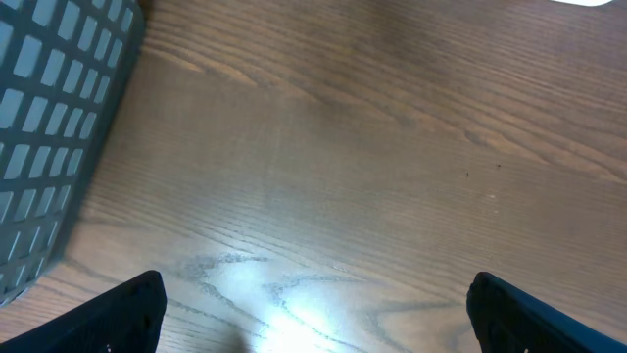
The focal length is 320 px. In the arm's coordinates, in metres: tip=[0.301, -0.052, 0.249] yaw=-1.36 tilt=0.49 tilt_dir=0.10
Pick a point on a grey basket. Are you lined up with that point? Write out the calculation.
Grey basket: pixel (71, 39)
Where the gripper would land: (301, 213)
Gap right in the image ≈ -0.177 m
Gap up in the image ≈ 0.139 m
Image right, in the arm's axes = (cos(yaw), sin(yaw)) = (cos(-1.36), sin(-1.36)) = (0.209, -0.978)
Image up, in the arm's axes = (-sin(yaw), cos(yaw)) = (0.978, 0.209)
Move = gap right × image right + gap up × image up = -0.177 × (0.209, -0.978) + 0.139 × (0.978, 0.209) = (0.099, 0.202) m
Goal = tip + move = (0.301, -0.052) + (0.099, 0.202) = (0.400, 0.150) m
Distance to move = √(0.099² + 0.202²) = 0.225 m
Lined up (within 0.02 m)? 0.225 ≥ 0.02, so no
